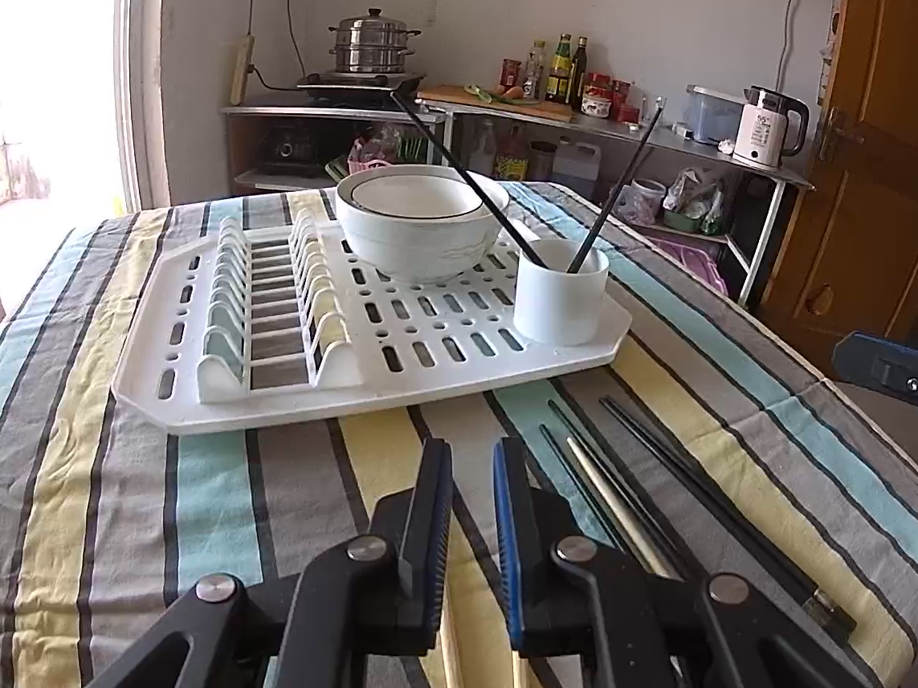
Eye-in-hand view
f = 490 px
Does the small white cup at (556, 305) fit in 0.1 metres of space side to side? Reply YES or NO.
YES.
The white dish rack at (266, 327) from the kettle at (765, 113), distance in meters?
1.392 metres.
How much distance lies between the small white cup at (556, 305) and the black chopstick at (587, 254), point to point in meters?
0.061 metres.
